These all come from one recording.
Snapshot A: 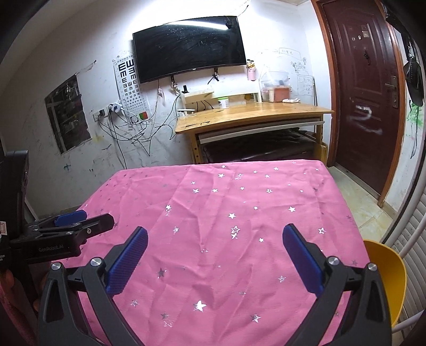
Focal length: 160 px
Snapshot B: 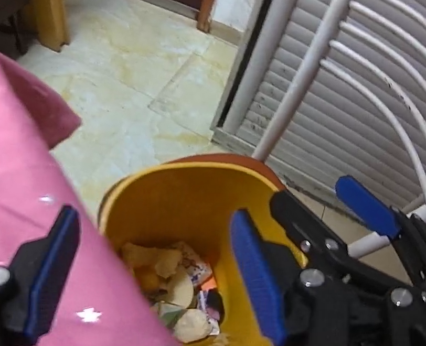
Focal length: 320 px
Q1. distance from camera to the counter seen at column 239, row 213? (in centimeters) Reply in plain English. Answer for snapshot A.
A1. The counter seen at column 239, row 213 sits about 23 cm away.

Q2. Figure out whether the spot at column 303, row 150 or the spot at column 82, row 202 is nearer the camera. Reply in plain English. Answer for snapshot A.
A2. The spot at column 303, row 150 is closer to the camera.

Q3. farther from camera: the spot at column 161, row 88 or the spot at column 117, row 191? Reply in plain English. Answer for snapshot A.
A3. The spot at column 161, row 88 is further away.

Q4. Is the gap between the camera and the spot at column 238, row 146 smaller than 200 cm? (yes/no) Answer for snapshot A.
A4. Yes.

